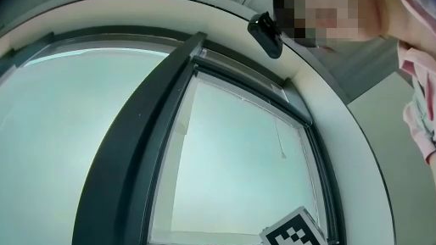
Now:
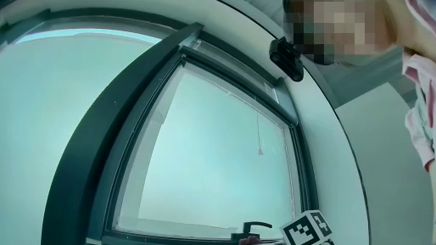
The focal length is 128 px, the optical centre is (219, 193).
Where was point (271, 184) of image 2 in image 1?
[294, 187]
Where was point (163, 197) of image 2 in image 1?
[194, 207]
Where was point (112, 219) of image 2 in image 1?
[147, 233]
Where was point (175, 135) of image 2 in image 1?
[199, 145]
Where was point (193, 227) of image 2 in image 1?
[225, 236]
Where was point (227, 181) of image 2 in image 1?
[254, 188]
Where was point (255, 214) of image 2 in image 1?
hidden
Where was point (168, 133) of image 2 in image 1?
[192, 143]
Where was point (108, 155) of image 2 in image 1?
[138, 169]
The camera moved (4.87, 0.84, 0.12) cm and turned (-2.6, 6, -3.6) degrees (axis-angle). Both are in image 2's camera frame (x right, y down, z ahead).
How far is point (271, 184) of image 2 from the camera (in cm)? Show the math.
In image 1: (294, 187)
Lens distortion: too large to triangulate
Estimated depth ≈ 60.1 cm
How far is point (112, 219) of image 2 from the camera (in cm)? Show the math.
In image 1: (147, 233)
Lens distortion: too large to triangulate
Estimated depth ≈ 22.7 cm
